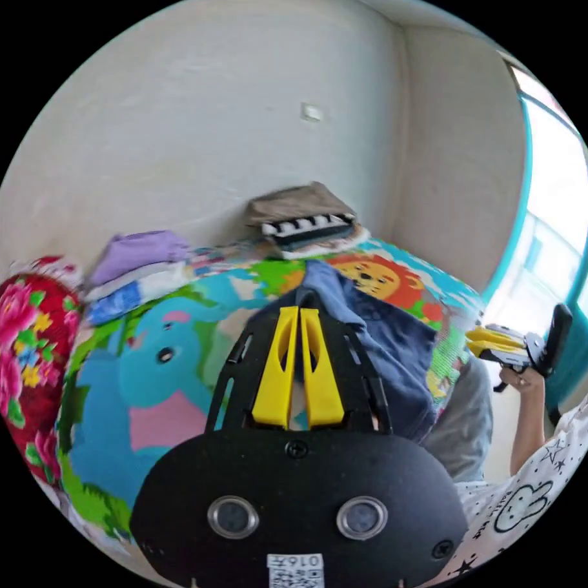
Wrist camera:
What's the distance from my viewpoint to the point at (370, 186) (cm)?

I'd estimate 131.9 cm.

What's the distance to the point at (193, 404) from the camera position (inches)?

The point at (193, 404) sits about 10.6 in away.

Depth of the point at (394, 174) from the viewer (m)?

It's roughly 1.378 m from the lens.

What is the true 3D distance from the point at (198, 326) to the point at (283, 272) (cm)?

I get 36.0 cm.

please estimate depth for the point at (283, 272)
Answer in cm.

Roughly 67.9 cm from the viewpoint.

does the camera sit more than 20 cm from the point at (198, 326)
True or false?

true

